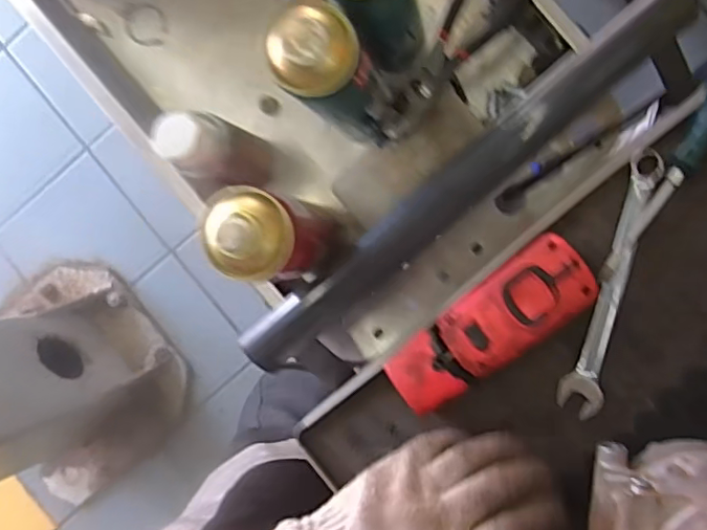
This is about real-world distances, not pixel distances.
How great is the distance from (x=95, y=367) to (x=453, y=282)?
3.263 ft

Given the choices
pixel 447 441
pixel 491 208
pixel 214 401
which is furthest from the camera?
pixel 214 401

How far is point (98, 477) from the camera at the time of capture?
1.434 meters

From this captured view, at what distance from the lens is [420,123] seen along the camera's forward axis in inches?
20.01

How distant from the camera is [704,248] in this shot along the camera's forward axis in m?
0.406

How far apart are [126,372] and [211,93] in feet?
3.088

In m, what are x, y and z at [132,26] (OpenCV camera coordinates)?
(-0.203, -0.225, 0.604)

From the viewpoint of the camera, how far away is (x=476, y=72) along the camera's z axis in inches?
21.16

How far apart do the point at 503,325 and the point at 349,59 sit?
20.9 centimetres

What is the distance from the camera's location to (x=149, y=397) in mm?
1391

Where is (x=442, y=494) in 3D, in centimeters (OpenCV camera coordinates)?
(5.3, 13.3, 34.4)

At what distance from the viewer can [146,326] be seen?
1416 millimetres

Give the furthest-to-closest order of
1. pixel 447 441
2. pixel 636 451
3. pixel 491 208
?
1. pixel 491 208
2. pixel 636 451
3. pixel 447 441

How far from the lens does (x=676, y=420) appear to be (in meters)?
0.420

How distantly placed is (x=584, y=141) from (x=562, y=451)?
268 millimetres

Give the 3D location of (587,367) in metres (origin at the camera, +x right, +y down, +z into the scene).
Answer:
(0.178, 0.078, 0.432)

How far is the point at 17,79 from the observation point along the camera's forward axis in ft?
4.911

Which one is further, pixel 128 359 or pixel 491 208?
pixel 128 359

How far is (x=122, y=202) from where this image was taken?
4.950ft

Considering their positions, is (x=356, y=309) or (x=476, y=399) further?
(x=356, y=309)

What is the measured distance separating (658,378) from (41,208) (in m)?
1.452

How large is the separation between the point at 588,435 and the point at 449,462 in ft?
0.464
